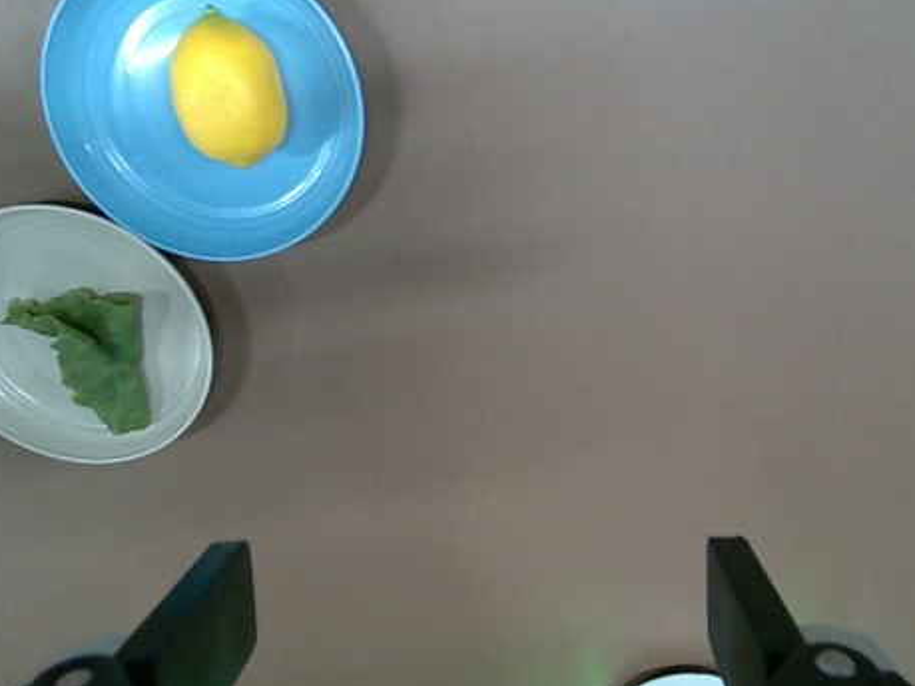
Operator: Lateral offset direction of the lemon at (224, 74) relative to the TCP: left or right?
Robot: left
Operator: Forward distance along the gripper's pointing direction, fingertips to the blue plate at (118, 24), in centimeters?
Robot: 33.3 centimetres
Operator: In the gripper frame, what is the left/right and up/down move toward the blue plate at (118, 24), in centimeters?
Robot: 24.1 centimetres left, then 17.3 centimetres up
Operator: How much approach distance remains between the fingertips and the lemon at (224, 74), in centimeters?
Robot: 28.5 centimetres
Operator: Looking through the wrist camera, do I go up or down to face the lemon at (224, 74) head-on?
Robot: up
